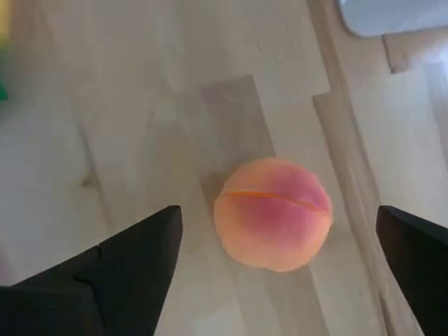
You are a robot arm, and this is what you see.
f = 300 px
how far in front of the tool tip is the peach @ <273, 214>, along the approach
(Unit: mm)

14 mm

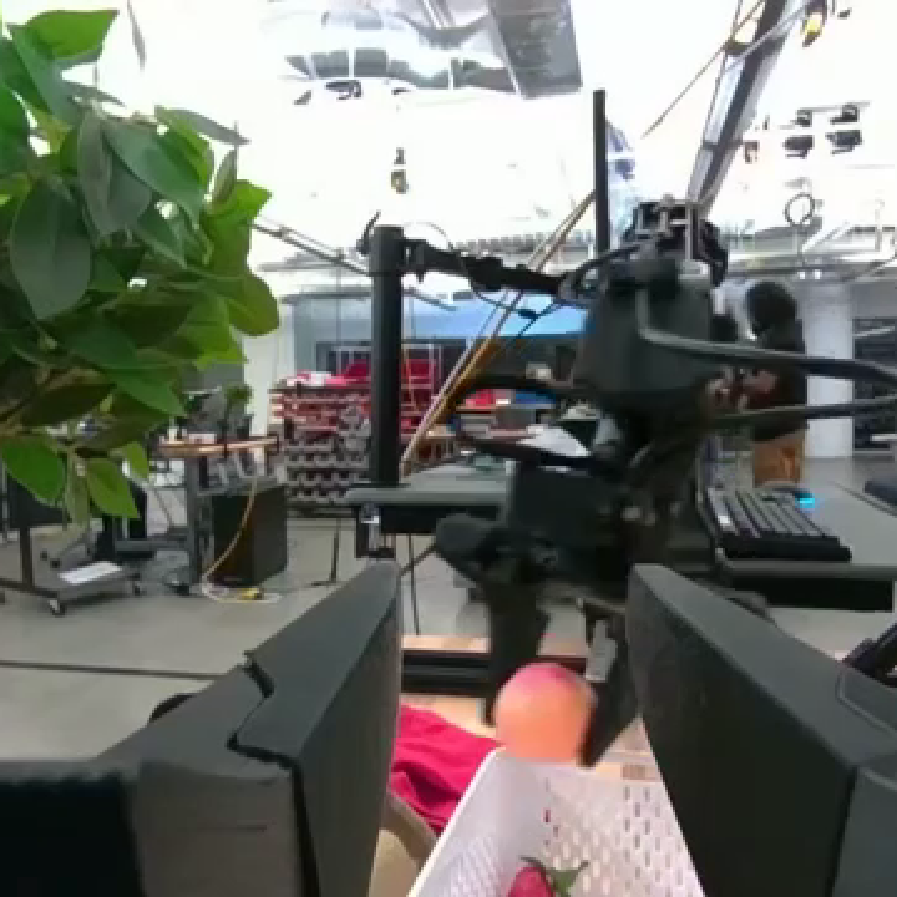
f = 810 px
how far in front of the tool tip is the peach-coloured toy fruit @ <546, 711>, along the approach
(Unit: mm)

218 mm

